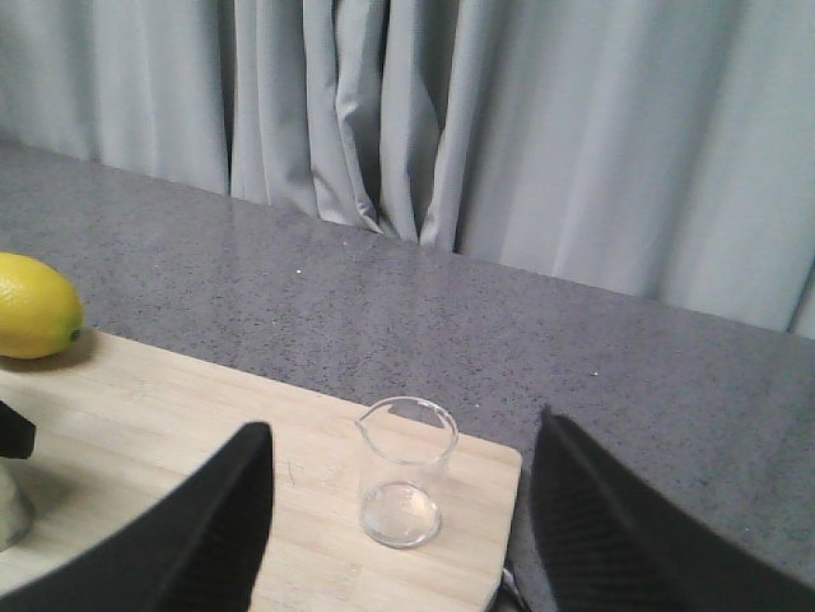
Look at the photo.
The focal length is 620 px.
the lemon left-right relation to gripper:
left
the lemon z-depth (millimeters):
388
